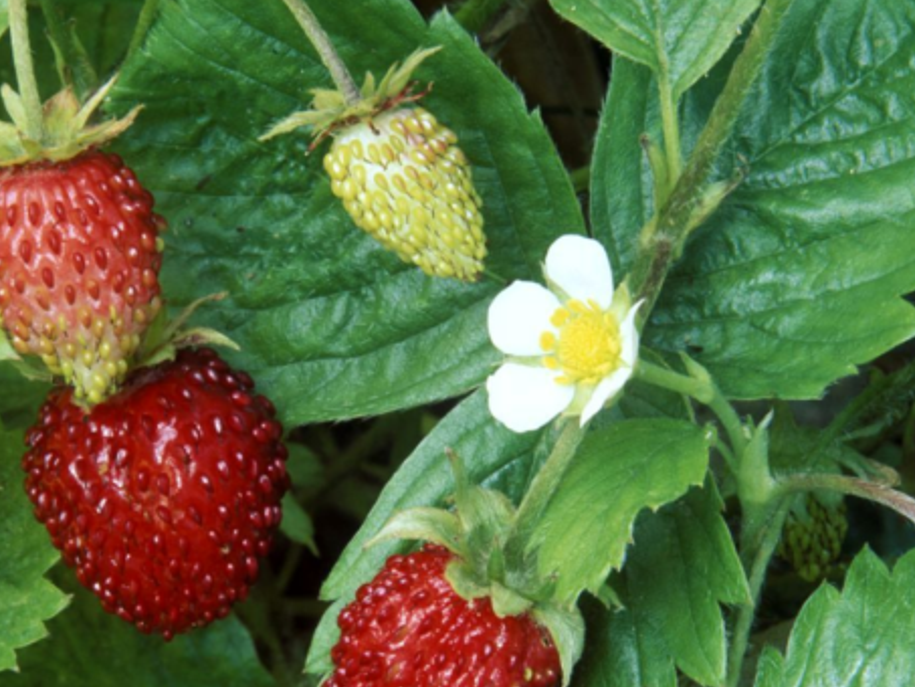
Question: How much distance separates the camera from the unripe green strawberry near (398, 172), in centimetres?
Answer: Roughly 16.9 centimetres from the viewpoint.

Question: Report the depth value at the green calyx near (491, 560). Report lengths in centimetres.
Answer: Somewhere near 16.9 centimetres.

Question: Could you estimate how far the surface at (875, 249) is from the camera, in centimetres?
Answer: Close to 17.9 centimetres.

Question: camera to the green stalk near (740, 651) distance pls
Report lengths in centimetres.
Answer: I'd say 18.1 centimetres.

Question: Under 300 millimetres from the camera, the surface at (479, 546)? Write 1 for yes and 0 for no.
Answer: 1

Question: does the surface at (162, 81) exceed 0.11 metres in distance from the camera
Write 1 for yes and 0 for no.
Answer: 1

